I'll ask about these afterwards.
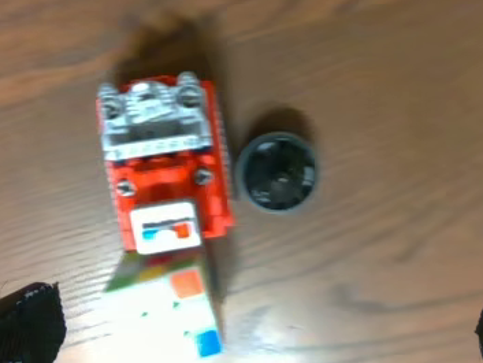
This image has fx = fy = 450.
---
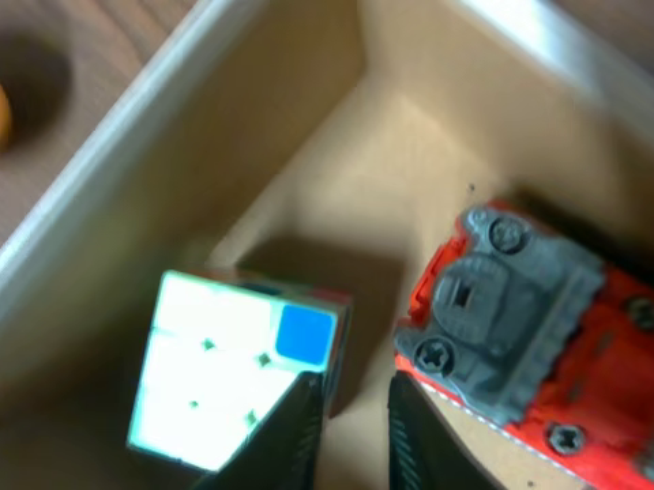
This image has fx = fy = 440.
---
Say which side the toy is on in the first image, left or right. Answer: left
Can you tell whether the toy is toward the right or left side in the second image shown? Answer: right
